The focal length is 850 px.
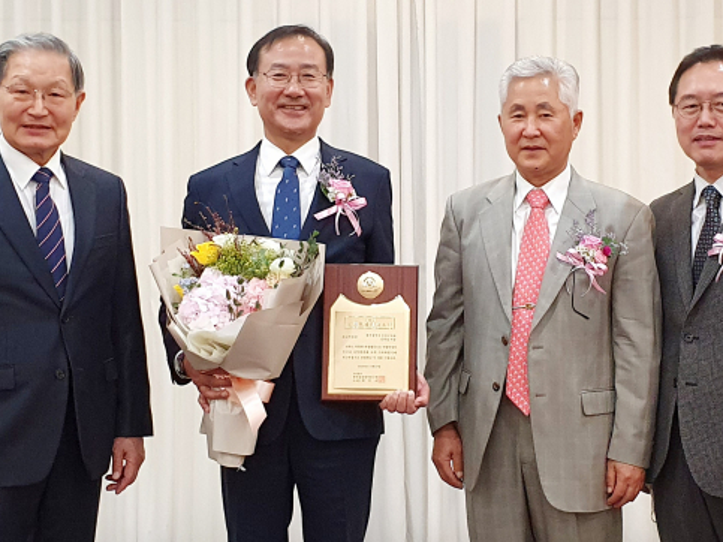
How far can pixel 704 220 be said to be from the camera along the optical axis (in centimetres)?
234

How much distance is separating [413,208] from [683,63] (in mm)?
1710

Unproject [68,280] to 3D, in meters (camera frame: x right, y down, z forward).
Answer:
(-0.76, 0.03, 2.23)

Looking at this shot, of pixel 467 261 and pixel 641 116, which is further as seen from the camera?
pixel 641 116

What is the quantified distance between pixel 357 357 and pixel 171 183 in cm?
204

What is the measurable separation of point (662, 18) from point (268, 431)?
9.20ft

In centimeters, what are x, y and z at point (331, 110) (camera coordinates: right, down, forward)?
(-14, -74, 392)

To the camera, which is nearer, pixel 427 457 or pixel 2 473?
pixel 2 473

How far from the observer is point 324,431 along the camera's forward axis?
2.23 meters

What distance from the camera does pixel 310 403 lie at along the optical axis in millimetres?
2246

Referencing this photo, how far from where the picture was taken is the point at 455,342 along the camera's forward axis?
241cm

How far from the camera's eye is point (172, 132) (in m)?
3.92

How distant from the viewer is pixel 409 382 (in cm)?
219

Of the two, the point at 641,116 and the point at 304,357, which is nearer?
the point at 304,357

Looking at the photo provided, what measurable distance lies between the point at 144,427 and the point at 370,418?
2.12ft

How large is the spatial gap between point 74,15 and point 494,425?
2.84 meters

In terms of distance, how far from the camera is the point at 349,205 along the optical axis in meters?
2.27

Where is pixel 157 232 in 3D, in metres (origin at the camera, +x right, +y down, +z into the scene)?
(-0.93, -0.17, 3.93)

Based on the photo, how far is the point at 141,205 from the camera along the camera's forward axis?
13.0ft

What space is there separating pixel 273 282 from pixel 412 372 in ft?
1.46

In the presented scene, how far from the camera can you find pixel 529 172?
2.36m
